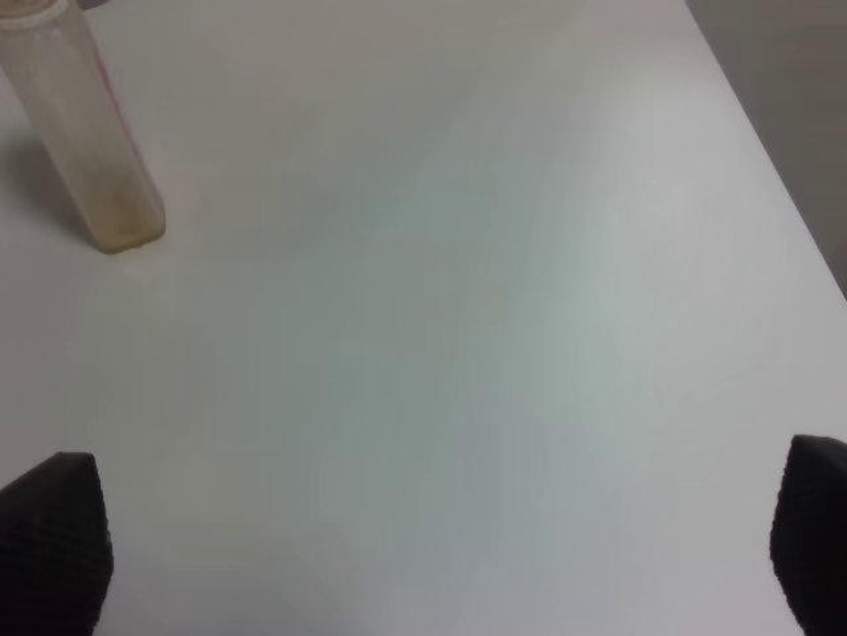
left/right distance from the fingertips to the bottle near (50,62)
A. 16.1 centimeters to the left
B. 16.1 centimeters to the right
A
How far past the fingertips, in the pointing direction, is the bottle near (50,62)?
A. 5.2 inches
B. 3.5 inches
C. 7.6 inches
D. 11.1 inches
D
